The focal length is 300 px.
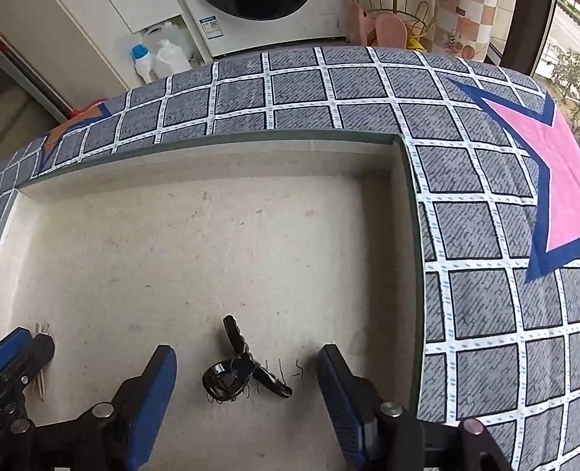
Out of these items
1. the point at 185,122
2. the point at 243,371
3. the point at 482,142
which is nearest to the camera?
the point at 243,371

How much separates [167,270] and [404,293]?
0.119 meters

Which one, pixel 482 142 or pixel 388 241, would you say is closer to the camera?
pixel 388 241

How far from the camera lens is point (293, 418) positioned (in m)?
0.113

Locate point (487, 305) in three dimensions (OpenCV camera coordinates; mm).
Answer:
(101, 31, 124)

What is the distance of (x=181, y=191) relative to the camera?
171 millimetres

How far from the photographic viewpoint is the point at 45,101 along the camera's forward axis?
80.0 centimetres

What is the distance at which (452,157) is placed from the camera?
0.161 metres

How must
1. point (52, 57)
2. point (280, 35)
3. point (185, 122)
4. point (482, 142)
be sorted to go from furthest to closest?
point (280, 35) → point (52, 57) → point (185, 122) → point (482, 142)

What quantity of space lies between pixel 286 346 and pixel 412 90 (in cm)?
19.0

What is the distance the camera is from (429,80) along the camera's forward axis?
188 millimetres

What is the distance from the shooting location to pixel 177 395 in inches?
4.80

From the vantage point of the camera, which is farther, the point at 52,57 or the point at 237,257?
the point at 52,57

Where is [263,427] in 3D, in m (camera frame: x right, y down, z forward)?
(-0.009, 0.084, 0.113)

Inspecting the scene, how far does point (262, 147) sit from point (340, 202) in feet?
0.158

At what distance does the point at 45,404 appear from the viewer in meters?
0.124

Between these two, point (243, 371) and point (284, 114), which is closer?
point (243, 371)

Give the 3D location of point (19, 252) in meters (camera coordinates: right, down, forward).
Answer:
(-0.226, 0.006, 0.176)

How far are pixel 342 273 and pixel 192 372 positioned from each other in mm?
86

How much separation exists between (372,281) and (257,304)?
0.055 metres

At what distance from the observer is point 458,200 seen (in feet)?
0.489

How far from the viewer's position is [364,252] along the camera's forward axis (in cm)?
14.1
